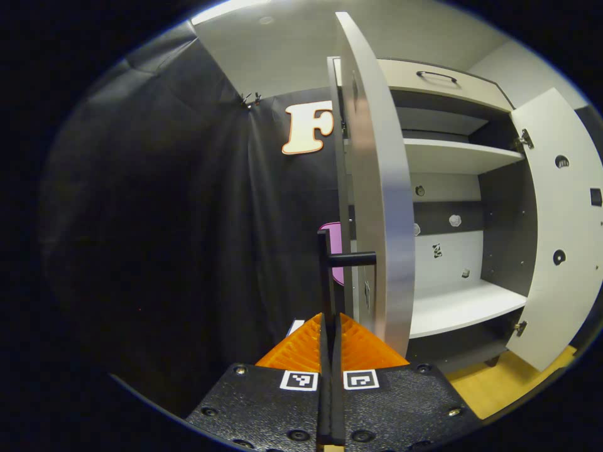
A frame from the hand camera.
Is the surface at (440, 265) nearer to the camera than the surface at (263, 136), or the other way round? The surface at (440, 265).
From this vantage point, how far off is the thin black handle seen at (326, 275), in cm? Around 11.3 cm.
Let me know the depth of the surface at (345, 330). (Unit: cm) Around 10.6 cm.
Can you tell how far the surface at (213, 247) is from the camera, in cm? Around 59.4 cm.
Tell me the distance from the viewpoint to the surface at (433, 135). (Unit: cm) Around 52.7 cm.
How far does the camera sit from the surface at (280, 134), in cm? Around 80.3 cm.
Between the surface at (280, 134) and the thin black handle seen at (326, 275), how far is it, in cm? Around 85.3 cm.
